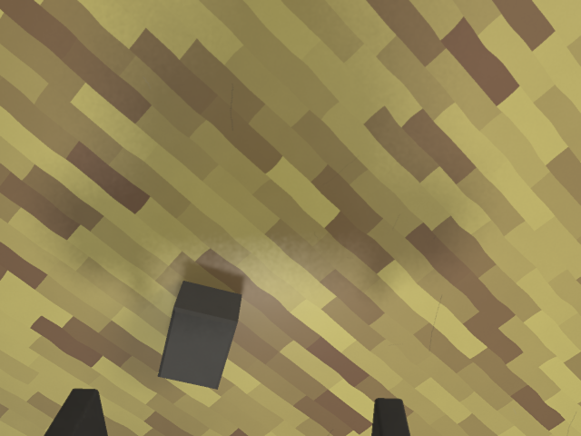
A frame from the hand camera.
Comparing the spot at 71,31 with the block, the fingertips are nearer to the block.
Comparing the spot at 255,12 with the spot at 435,231, the fingertips are nearer to the spot at 435,231.
